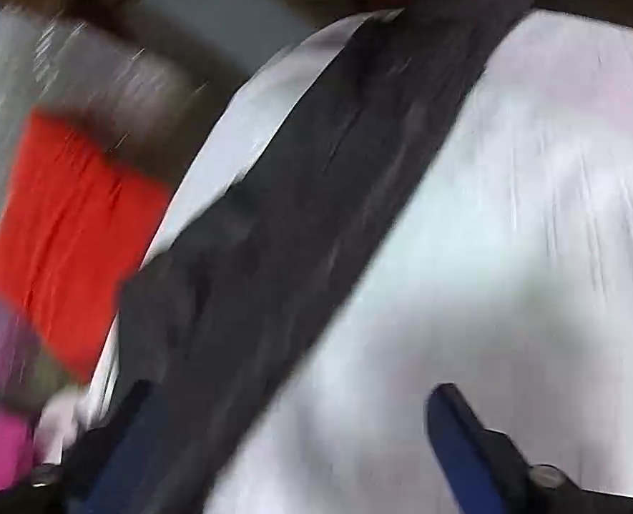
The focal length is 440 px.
| farther one between the point at column 95, row 141 and the point at column 51, row 507 | the point at column 95, row 141 |
| spatial distance the point at column 521, row 234 to the point at column 51, row 507 | 0.172 m |
| closer one (the point at column 385, row 436, the point at column 28, row 58) | the point at column 385, row 436 |
| camera range to the point at column 621, row 419 | 0.106 m |
| depth of the point at column 463, row 193 | 0.191 m |
| camera range to the point at column 521, row 234 | 0.161 m |
| the point at column 621, row 419 / the point at column 385, row 436 distance | 0.099 m |
